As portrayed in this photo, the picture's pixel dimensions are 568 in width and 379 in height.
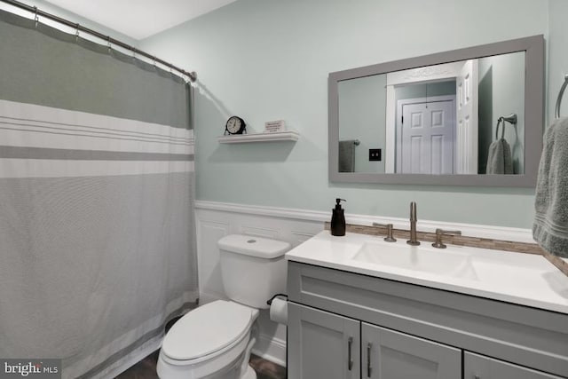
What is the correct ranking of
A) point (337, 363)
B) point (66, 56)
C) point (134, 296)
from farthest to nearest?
point (134, 296) → point (66, 56) → point (337, 363)

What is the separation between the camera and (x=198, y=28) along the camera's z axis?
2084 millimetres

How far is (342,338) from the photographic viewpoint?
1.10 metres

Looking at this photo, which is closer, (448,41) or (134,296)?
(448,41)

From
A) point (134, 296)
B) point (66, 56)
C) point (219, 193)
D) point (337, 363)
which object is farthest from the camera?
point (219, 193)

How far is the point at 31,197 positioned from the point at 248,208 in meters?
1.15

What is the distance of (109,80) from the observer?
157cm

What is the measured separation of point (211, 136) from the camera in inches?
82.0

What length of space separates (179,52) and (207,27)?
1.10ft

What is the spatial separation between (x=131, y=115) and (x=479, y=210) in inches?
80.2

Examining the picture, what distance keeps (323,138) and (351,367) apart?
1.16 meters

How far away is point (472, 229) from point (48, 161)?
2.10 m

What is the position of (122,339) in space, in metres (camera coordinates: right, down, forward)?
(-1.03, 0.95, 1.68)

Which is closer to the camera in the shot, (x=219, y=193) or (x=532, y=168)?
(x=532, y=168)

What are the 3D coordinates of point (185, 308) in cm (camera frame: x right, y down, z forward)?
(-78, 94, 210)

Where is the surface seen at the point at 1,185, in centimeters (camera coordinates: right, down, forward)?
(-125, -2, 117)

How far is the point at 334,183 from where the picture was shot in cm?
160

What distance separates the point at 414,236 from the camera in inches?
52.2

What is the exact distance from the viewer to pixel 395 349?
0.99m

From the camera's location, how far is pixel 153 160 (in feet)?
6.01

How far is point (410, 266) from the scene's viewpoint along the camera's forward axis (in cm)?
125

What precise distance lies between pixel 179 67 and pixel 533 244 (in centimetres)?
254

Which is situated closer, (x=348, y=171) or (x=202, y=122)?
(x=348, y=171)
